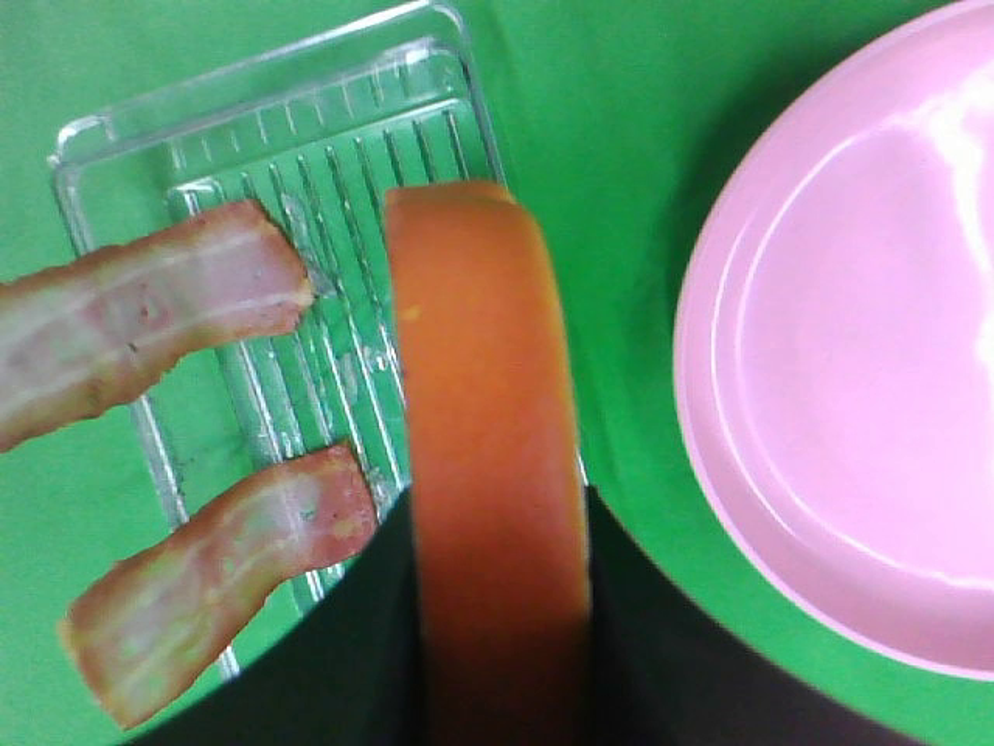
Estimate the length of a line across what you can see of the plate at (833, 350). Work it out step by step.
Real size ≈ 17.1 cm
Edge pixels: (834, 70), (834, 627)
Apparent size = 627 − 70 = 557 px
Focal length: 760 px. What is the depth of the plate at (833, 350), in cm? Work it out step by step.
Distance = focal length × real size ÷ apparent size = 760 × 17.1 ÷ 557 = 23.3 cm
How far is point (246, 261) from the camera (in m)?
0.278
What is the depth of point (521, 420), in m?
0.084
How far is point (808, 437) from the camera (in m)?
0.263
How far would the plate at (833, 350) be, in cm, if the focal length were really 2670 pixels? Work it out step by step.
Distance = focal length × real size ÷ apparent size = 2670 × 17.1 ÷ 557 = 82.0 cm
